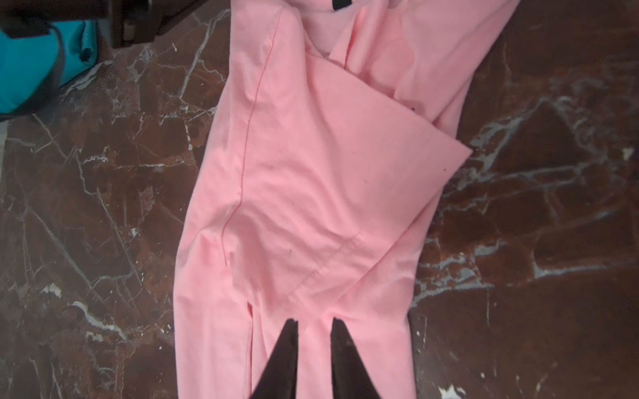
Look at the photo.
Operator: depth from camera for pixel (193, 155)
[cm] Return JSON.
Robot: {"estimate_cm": 23.5}
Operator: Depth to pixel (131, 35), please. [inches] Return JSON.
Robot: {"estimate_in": 5.7}
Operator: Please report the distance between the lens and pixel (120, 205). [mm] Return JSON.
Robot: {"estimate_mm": 274}
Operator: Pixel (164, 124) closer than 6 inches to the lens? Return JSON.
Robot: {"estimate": false}
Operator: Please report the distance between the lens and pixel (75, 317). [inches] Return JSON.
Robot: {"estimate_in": 11.8}
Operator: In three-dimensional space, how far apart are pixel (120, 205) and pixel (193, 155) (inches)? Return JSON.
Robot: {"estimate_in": 5.0}
